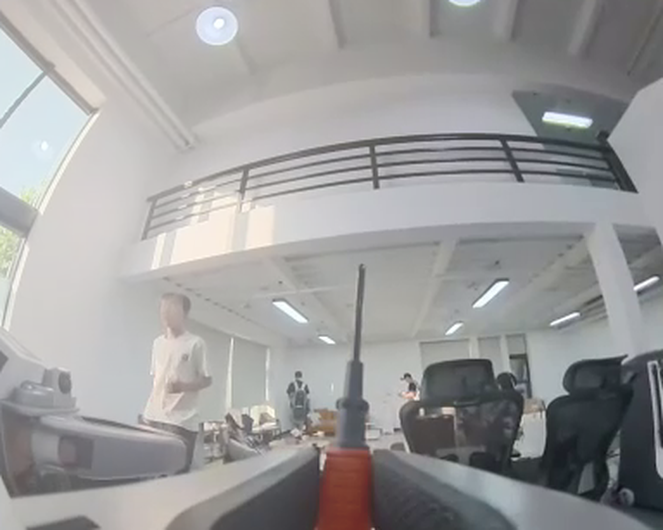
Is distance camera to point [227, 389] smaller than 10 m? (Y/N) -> Y
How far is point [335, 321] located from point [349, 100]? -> 4.11 m
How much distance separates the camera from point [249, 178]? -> 3.17 m
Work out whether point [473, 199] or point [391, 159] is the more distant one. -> point [391, 159]
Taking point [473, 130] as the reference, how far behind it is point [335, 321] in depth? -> 2.47 m
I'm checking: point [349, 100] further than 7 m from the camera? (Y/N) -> N
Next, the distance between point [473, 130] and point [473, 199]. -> 1.54 m
